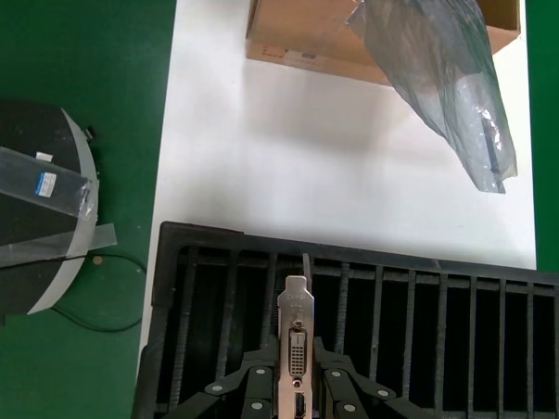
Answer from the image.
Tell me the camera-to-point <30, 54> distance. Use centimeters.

The z-distance from the camera to point <30, 54> is 110.0 cm.

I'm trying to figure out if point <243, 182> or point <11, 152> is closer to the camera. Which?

Point <243, 182> and point <11, 152> differ in depth, and the closer of them is point <243, 182>.

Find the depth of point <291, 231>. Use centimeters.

The camera sees point <291, 231> at a depth of 50.0 cm.

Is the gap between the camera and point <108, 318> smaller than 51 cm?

No.

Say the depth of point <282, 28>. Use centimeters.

Point <282, 28> is at a depth of 44.6 cm.

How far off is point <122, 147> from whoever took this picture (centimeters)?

Seen from the camera, point <122, 147> lies at a depth of 111.8 cm.

